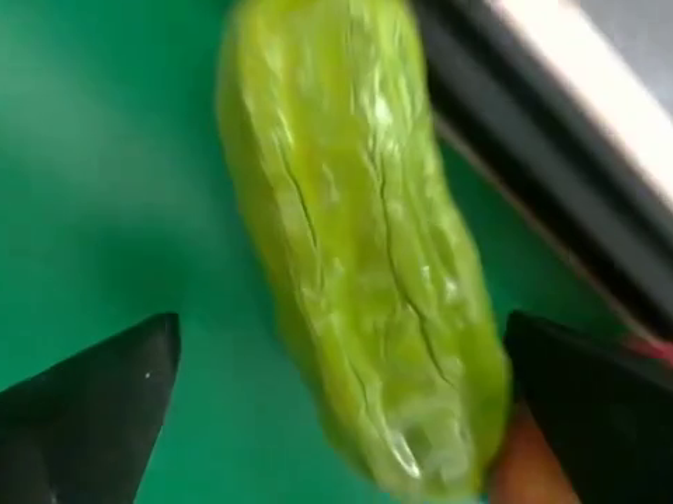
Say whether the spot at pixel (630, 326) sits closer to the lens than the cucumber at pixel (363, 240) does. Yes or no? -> No
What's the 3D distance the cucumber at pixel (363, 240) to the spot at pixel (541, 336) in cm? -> 4.4 cm
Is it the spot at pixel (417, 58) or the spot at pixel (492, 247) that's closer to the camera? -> The spot at pixel (417, 58)
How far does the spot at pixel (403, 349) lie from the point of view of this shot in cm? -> 8.7 cm
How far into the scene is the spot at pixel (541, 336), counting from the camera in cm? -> 9.6 cm
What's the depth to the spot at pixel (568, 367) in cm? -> 8.8 cm
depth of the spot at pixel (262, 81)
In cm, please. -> 7.9 cm
